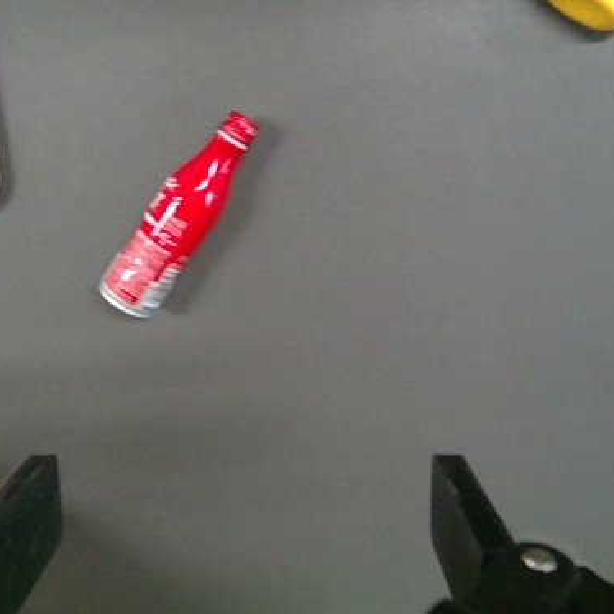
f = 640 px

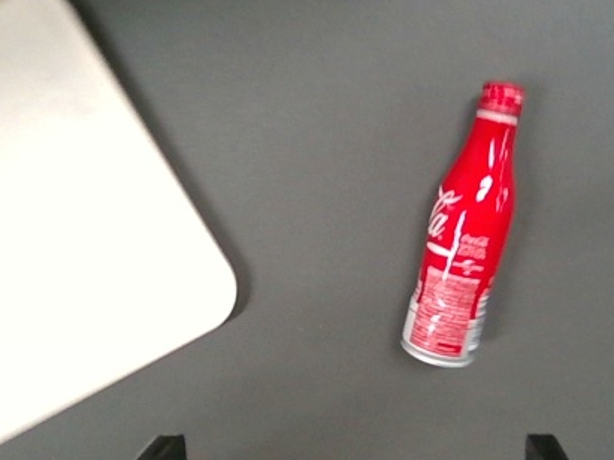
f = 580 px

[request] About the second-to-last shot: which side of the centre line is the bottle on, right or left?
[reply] left
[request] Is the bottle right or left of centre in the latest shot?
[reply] right
